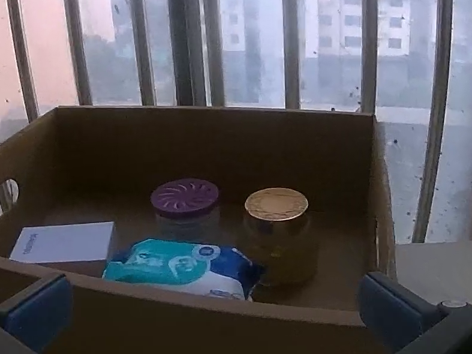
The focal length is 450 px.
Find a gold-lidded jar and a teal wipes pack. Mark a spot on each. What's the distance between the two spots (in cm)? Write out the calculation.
Gold-lidded jar: pixel (277, 234), depth ≈ 37.0 cm
Teal wipes pack: pixel (185, 264), depth ≈ 33.1 cm
Offset across the image ≈ 7.7 cm
Depth offset = 37.0 - 33.1 = 3.9 cm
Total distance = sqrt(offset across the image^2 + depth offset^2) = sqrt(7.7^2 + 3.9^2) = 8.6 cm
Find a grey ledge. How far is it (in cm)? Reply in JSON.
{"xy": [454, 276], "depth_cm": 37.3}
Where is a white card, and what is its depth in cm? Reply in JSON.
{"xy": [62, 242], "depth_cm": 40.2}
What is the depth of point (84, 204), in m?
0.53
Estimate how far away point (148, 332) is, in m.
0.23
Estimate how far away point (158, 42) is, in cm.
72.0
